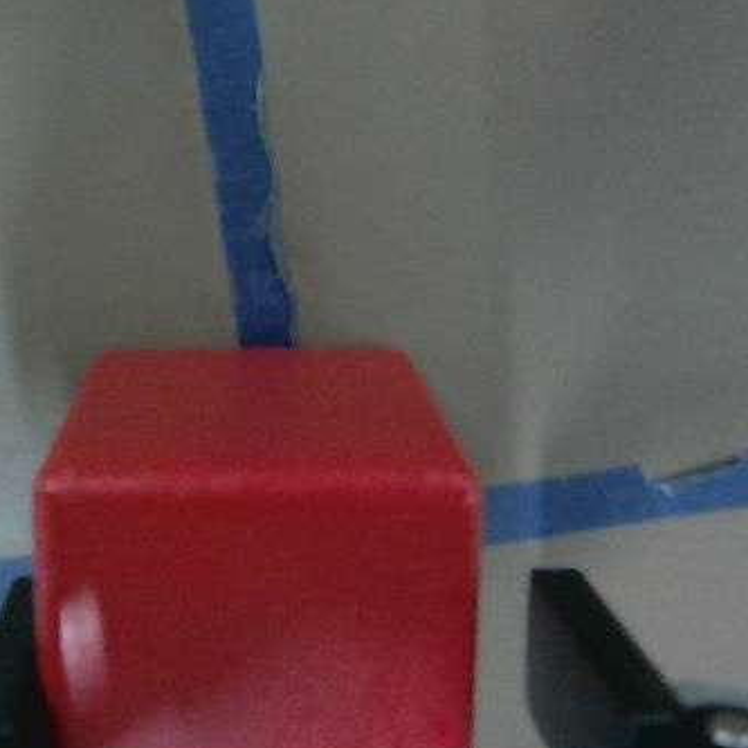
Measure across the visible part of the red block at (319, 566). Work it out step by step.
True size ≈ 4.7 cm
Edges: (37, 566), (477, 566)
Apparent size = 477 - 37 = 440 px
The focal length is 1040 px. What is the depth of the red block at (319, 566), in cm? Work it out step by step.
Distance = focal length * true size / apparent size = 1040 * 4.7 / 440 = 11.1 cm
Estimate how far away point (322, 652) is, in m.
0.113
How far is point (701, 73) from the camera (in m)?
0.151
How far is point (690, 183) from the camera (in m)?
0.154
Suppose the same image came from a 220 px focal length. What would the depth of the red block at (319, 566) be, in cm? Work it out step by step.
Distance = focal length * true size / apparent size = 220 * 4.7 / 440 = 2.4 cm
